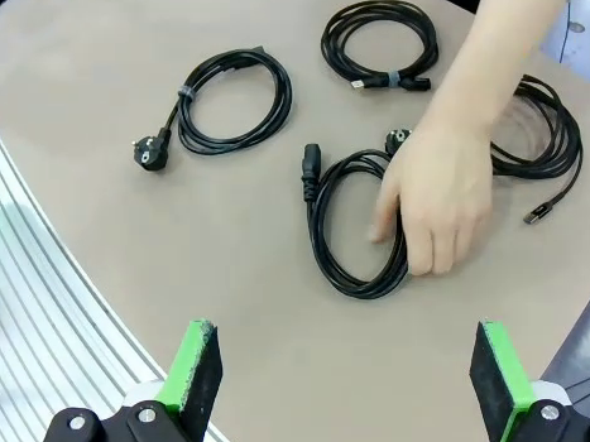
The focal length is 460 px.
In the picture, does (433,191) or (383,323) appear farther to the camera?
(383,323)

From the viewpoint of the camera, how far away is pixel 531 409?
0.094m

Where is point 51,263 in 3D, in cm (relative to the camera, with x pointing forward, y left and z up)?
(69.4, 41.1, -7.1)

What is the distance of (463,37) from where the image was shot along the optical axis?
55.1 cm

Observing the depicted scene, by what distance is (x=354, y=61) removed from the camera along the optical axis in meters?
0.560

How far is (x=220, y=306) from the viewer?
18.10 inches

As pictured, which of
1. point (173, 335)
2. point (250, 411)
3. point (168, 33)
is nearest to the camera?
point (250, 411)

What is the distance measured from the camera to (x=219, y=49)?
60.7cm

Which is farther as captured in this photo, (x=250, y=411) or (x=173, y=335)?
(x=173, y=335)

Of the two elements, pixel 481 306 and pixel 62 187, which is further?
pixel 62 187

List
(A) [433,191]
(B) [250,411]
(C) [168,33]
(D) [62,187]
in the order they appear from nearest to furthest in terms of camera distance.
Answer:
1. (A) [433,191]
2. (B) [250,411]
3. (D) [62,187]
4. (C) [168,33]

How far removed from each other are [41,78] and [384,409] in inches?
27.92

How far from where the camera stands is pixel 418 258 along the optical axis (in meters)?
0.405

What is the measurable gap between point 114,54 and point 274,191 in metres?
0.375

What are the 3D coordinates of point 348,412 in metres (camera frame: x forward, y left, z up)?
(0.399, -0.047, -0.178)

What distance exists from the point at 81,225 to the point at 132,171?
3.68 inches

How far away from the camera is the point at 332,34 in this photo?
572 mm

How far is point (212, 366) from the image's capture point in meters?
0.140

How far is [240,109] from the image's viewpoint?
55.7 centimetres

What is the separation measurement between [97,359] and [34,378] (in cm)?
13.2

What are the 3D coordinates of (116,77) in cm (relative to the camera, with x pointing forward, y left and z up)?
(62.3, 26.8, 21.1)

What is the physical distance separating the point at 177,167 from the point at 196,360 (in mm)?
439

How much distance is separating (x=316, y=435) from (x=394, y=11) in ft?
1.759
